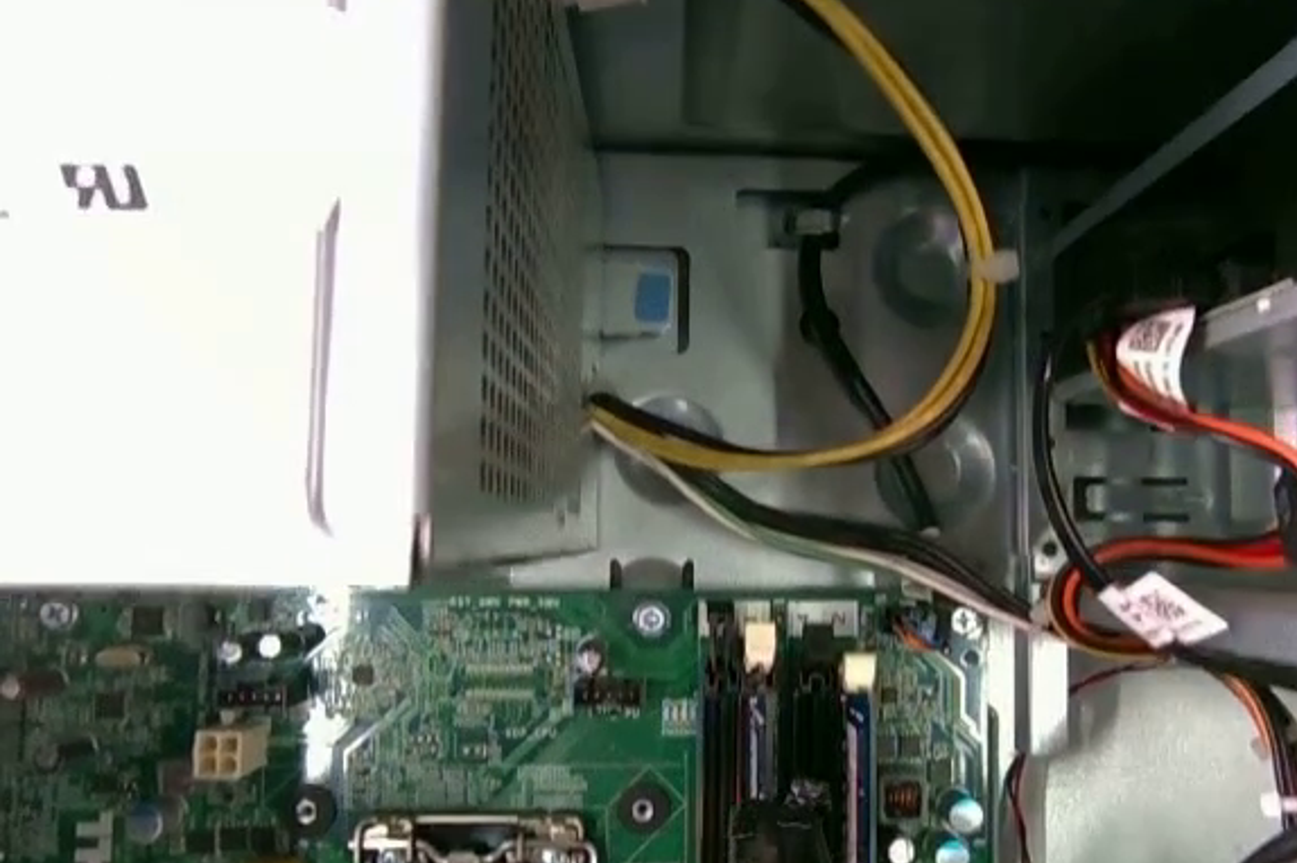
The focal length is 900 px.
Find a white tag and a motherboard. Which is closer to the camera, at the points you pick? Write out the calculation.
White tag: pixel (1153, 346), depth ≈ 15.6 cm
Motherboard: pixel (274, 798), depth ≈ 19.9 cm
Comparison: 15.6 < 19.9
Closer: white tag
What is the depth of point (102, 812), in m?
0.197
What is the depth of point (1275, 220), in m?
0.137
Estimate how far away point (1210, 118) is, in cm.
15.4
